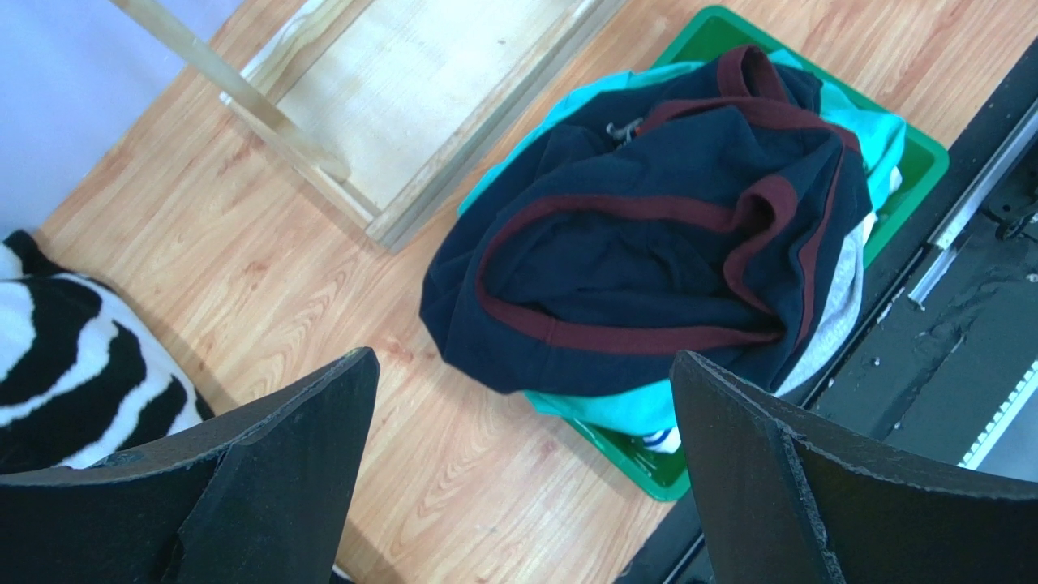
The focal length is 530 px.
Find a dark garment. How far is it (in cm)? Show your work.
Pixel: (639, 250)
Edge pixels: (451, 231), (867, 211)
Size in the image = sqrt((867 - 451)^2 + (231 - 211)^2) = 416 px
True size: about 29.0 cm
Depth = focal length * true size / size in the image = 530 * 29.0 / 416 = 36.9 cm
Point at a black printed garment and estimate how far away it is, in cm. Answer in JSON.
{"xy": [99, 394], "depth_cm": 41.3}
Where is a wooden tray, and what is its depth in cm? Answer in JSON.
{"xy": [401, 78], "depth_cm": 55.9}
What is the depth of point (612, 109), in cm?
37.2
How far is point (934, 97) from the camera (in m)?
0.496
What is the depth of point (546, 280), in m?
0.341
